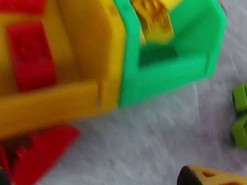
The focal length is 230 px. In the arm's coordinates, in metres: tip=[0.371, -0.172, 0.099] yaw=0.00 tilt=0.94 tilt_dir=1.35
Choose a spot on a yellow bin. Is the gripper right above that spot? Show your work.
Yellow bin: pixel (36, 105)
Where the gripper would land: (63, 172)
Error right in the image ≈ -0.027 m
Error up in the image ≈ 0.044 m
Image right, in the arm's axes = (cos(yaw), sin(yaw)) = (cos(0.00), sin(0.00)) = (1.000, 0.000)
Image up, in the arm's axes = (-sin(yaw), cos(yaw)) = (0.000, 1.000)
Move = error right × image right + error up × image up = -0.027 × (1.000, 0.000) + 0.044 × (0.000, 1.000) = (-0.027, 0.044) m
New position = tip + move = (0.371, -0.172) + (-0.027, 0.044) = (0.344, -0.128) m
Length of the move = √((-0.027)² + 0.044²) = 0.052 m
Lined up (within 0.02 m)? 0.052 ≥ 0.02, so no
